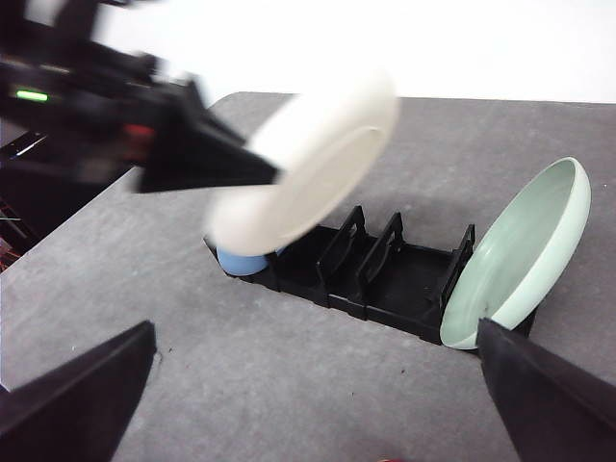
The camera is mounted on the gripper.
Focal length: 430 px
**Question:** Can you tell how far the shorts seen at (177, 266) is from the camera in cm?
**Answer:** not in this picture

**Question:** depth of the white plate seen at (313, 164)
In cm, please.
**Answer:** 32.0 centimetres

